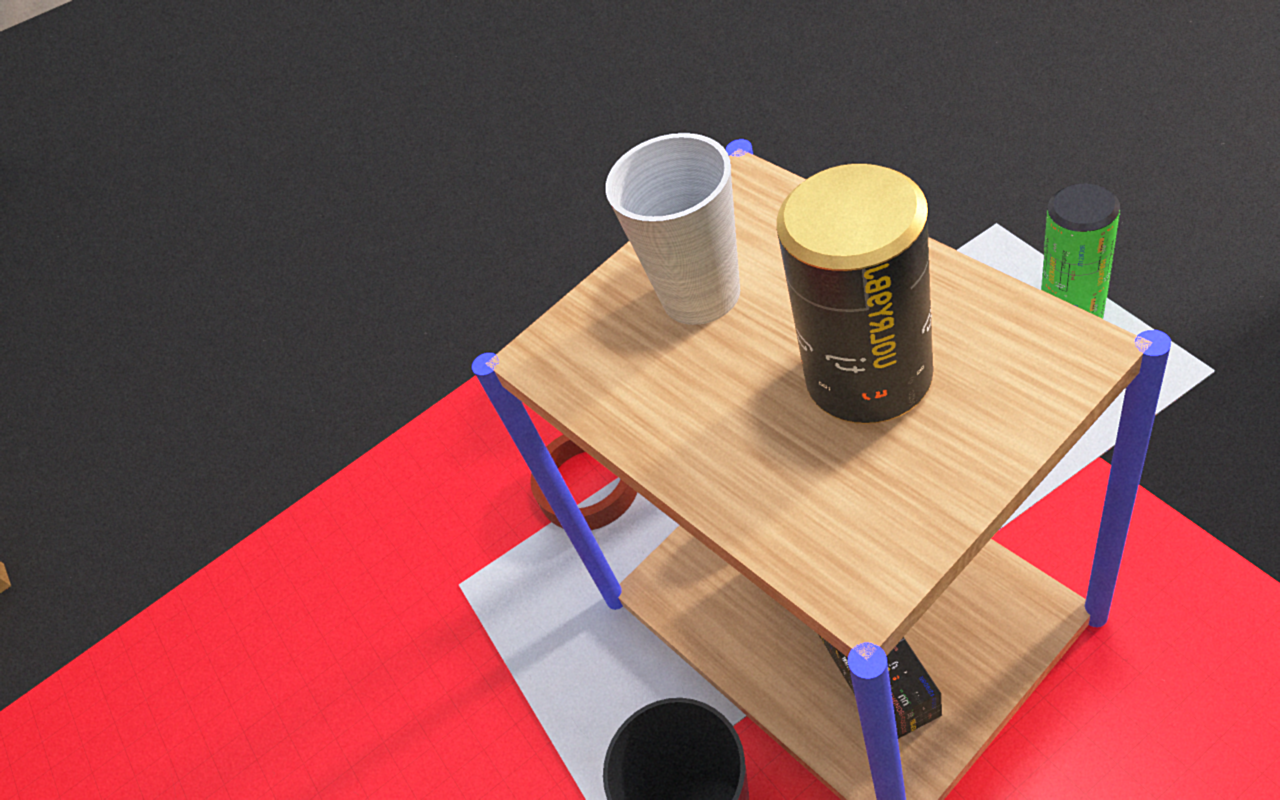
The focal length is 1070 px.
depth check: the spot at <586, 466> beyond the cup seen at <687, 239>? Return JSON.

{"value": true}

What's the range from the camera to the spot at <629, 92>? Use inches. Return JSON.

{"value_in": 92}

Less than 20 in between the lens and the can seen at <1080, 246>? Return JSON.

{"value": false}

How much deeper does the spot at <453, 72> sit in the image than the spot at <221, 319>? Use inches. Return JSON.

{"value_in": 14}

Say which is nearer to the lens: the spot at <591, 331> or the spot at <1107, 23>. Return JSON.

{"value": "spot at <591, 331>"}

